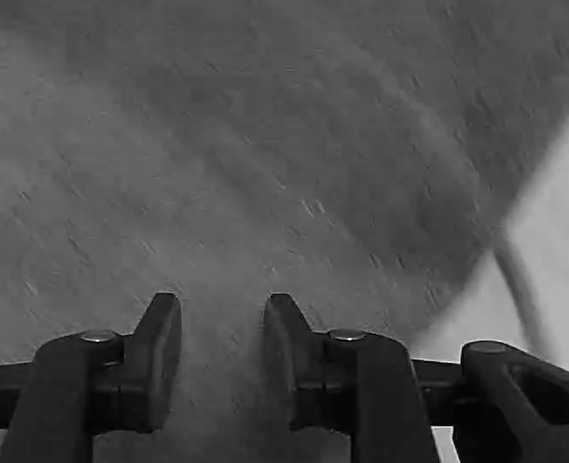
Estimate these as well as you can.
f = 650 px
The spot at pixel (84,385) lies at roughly 8.7 cm from the camera.
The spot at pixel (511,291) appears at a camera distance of 17.6 cm.
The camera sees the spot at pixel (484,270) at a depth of 17.9 cm.
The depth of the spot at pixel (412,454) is 7.3 cm.
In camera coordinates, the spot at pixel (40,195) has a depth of 17.9 cm.
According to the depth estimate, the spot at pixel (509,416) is 7.9 cm from the camera.
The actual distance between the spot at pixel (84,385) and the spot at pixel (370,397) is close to 4.1 cm.
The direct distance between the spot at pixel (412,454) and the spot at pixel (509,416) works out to 1.5 cm.
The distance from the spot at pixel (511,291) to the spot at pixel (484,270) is 1.1 cm.
